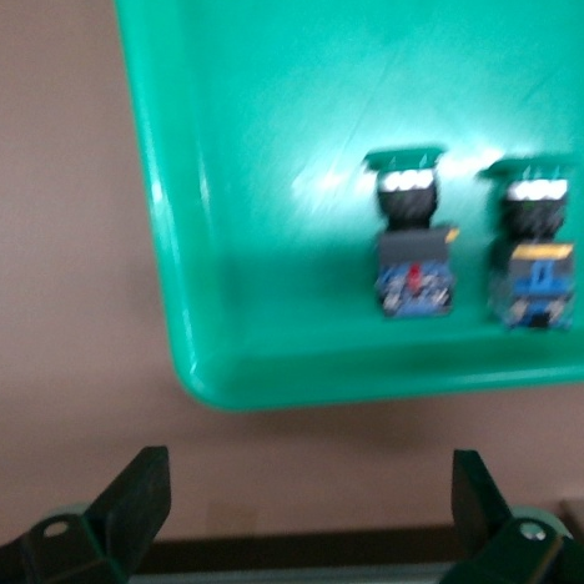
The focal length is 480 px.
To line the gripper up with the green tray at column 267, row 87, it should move three centimetres to the left and fifteen centimetres up.
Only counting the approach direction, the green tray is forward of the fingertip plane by ten centimetres.
